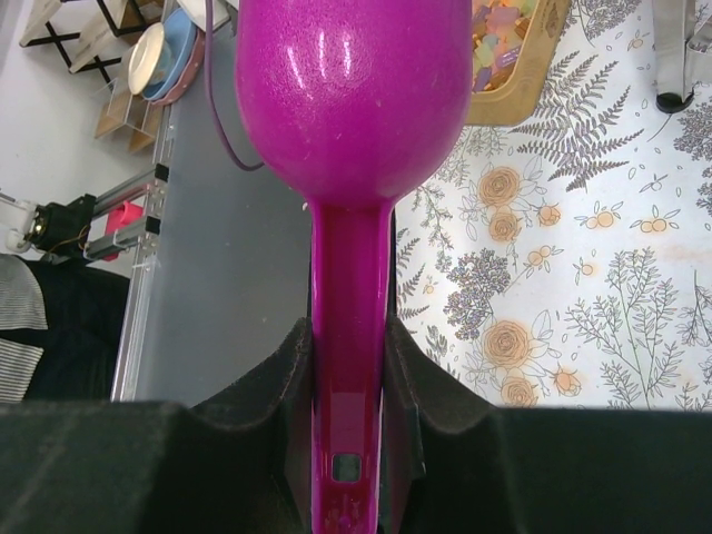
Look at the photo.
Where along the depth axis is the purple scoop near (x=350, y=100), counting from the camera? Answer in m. 0.094
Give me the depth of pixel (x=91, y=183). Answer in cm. 247.7
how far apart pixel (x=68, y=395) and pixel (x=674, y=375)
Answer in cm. 91.0
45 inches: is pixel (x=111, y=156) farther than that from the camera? Yes.
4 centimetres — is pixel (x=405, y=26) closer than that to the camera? No.
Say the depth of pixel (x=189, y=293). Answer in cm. 68.3
